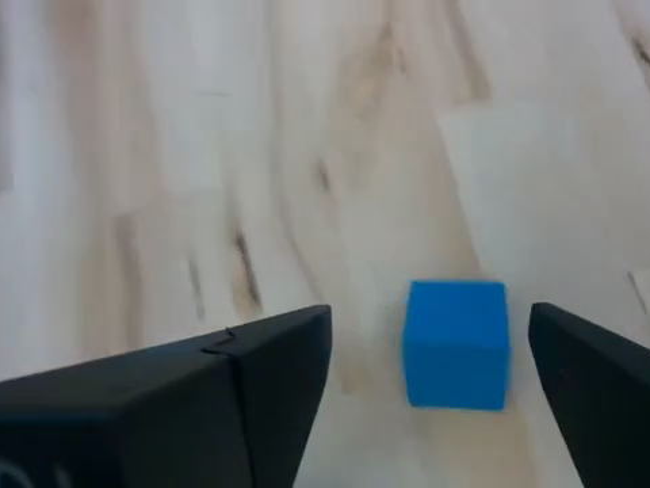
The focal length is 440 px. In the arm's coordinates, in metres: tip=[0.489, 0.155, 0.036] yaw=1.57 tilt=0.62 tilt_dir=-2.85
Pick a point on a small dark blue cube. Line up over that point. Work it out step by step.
Small dark blue cube: at (455, 343)
Going straight down, the gripper lands at: (435, 328)
Gap right in the image ≈ 0.005 m
Gap up in the image ≈ -0.004 m
Image right, in the arm's axes = (cos(yaw), sin(yaw)) = (cos(1.57), sin(1.57)) = (0.001, 1.000)
Image up, in the arm's axes = (-sin(yaw), cos(yaw)) = (-1.000, 0.001)
Move = gap right × image right + gap up × image up = 0.005 × (0.001, 1.000) + (-0.004) × (-1.000, 0.001) = (0.004, 0.005) m
Target = tip + move = (0.489, 0.155) + (0.004, 0.005) = (0.493, 0.160) m
Length of the move = √(0.004² + 0.005²) = 0.006 m
Lined up before moving (within 0.02 m)? 0.006 < 0.02, so yes
